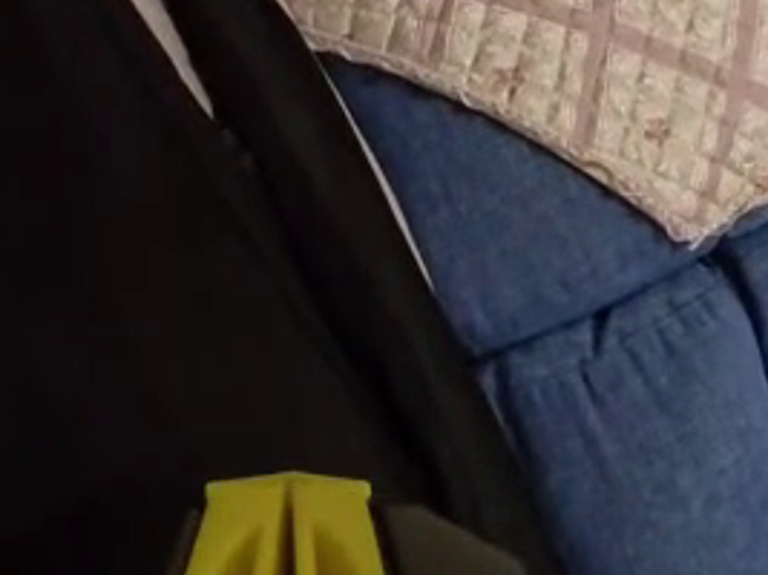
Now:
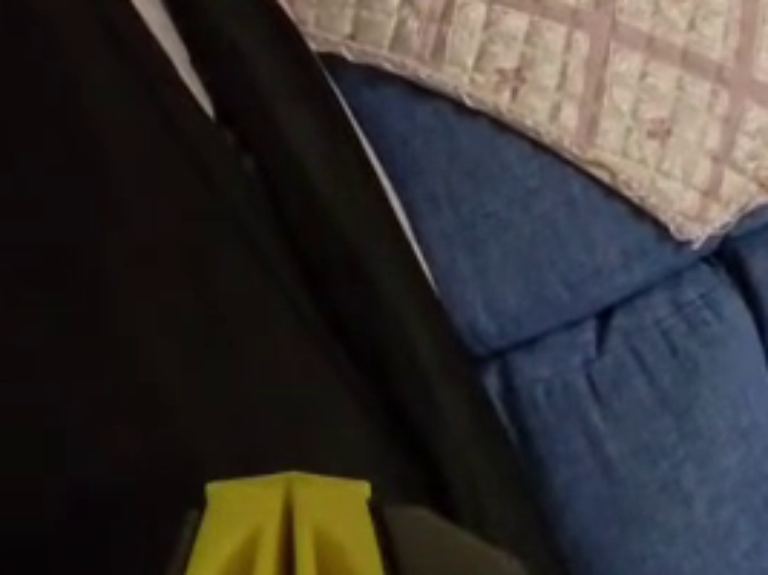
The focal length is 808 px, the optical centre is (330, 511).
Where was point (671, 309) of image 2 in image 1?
[668, 309]
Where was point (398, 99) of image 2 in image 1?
[396, 98]
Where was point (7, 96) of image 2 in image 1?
[6, 94]
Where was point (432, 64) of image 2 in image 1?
[430, 64]
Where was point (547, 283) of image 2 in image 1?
[545, 283]
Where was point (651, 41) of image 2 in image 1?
[649, 42]
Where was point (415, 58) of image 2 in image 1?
[413, 58]
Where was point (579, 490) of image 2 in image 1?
[575, 490]
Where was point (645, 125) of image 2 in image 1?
[643, 125]
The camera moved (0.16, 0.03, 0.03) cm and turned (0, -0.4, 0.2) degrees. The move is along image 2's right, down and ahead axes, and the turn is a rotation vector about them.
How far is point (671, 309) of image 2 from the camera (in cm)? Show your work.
Match in image 1: (668, 309)
Lens distortion: too large to triangulate
Depth: about 115.8 cm
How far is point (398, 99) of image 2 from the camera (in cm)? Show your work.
Match in image 1: (396, 98)
Lens distortion: too large to triangulate
Depth: about 105.5 cm
